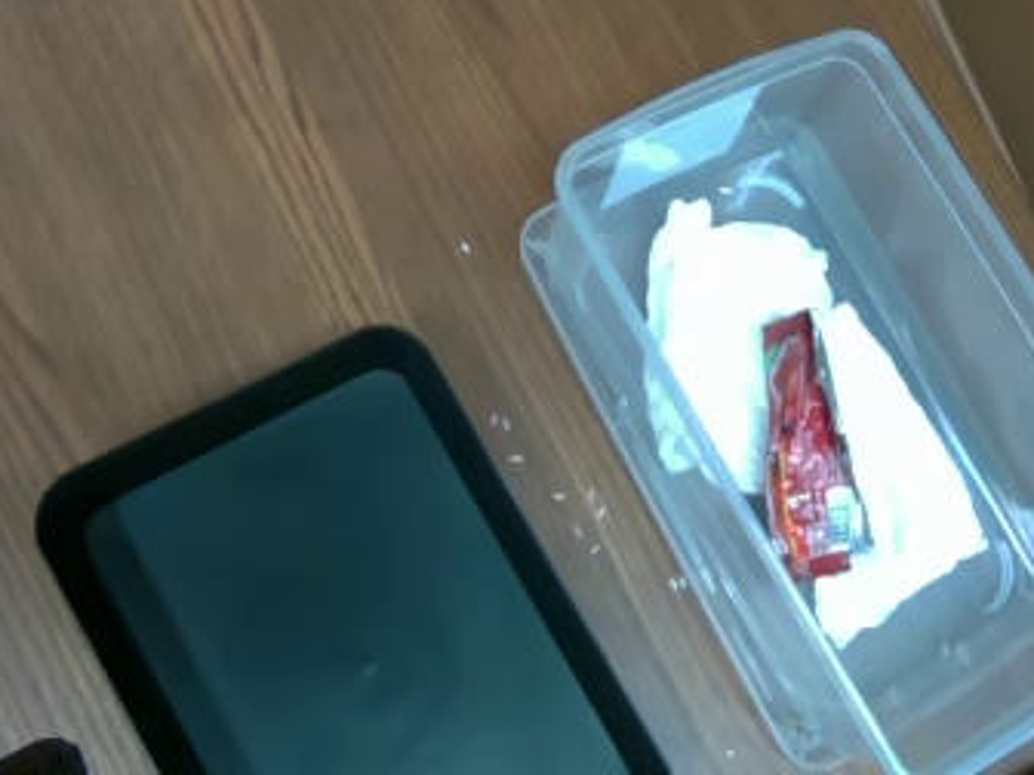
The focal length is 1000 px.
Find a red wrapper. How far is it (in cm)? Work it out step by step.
Pixel: (817, 524)
Edges: (766, 328), (831, 572)
Apparent size = sqrt((831 - 766)**2 + (572 - 328)**2) = 253 px
True size ~ 12.8 cm
Depth = focal length * true size / apparent size = 1000 * 12.8 / 253 = 50.6 cm
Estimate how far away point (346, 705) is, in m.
0.460
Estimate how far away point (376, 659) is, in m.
0.467
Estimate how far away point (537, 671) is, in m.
0.481
